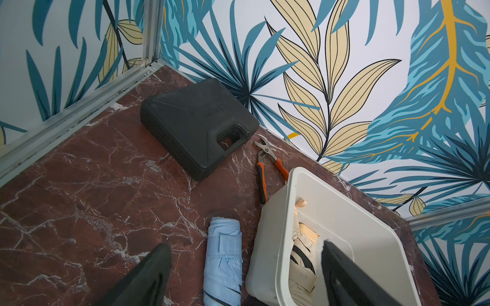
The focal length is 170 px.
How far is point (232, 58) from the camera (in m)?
0.50
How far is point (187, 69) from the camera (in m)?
0.55
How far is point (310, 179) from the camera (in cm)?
33.5
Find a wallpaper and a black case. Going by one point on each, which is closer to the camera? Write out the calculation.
Wallpaper: at (363, 79), depth ≈ 45.8 cm
Black case: at (191, 117), depth ≈ 37.2 cm
Depths: 37.2 < 45.8
Closer to the camera: black case
